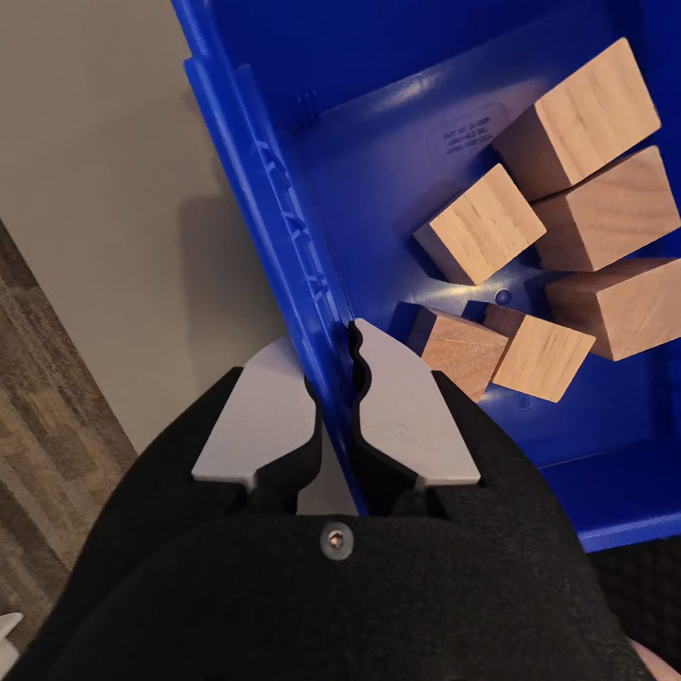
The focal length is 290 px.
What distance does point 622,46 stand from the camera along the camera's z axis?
114mm

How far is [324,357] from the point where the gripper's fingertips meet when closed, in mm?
44

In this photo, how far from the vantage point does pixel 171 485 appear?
0.06 metres

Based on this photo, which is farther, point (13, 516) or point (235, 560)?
point (13, 516)

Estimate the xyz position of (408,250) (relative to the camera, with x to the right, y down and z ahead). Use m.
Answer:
(0.041, -0.055, 0.173)

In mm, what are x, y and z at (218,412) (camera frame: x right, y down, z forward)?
(-33, 20, 78)

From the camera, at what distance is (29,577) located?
1288 millimetres

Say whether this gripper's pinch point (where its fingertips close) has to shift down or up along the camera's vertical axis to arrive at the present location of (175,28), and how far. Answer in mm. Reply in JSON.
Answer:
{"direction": "up", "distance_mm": 158}

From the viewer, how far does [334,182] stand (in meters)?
0.17

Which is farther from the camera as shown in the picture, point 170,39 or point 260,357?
point 170,39

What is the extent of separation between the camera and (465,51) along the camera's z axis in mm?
147

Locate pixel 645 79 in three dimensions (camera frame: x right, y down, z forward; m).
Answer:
(0.156, -0.133, 0.146)

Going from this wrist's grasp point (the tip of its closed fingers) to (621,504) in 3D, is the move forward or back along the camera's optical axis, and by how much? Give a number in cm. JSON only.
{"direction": "forward", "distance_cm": 2.2}

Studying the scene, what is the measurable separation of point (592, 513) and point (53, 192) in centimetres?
37.6

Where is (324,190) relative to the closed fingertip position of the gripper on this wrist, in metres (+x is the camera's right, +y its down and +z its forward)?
(-0.008, -0.079, 0.022)

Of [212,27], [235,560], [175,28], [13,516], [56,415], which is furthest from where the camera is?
[13,516]

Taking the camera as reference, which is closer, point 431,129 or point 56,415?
point 431,129

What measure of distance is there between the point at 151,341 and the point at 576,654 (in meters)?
0.23

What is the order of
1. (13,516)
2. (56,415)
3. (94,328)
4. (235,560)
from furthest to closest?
(13,516) → (56,415) → (94,328) → (235,560)

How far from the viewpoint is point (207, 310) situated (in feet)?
0.62

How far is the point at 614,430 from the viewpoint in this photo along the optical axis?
0.20 metres

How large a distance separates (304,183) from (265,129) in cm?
4.4

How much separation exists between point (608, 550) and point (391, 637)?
0.887 ft

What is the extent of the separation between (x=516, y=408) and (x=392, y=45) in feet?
0.71

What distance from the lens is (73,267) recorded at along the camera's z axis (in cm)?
18.6

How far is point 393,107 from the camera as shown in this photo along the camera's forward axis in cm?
15.5

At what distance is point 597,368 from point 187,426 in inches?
9.25
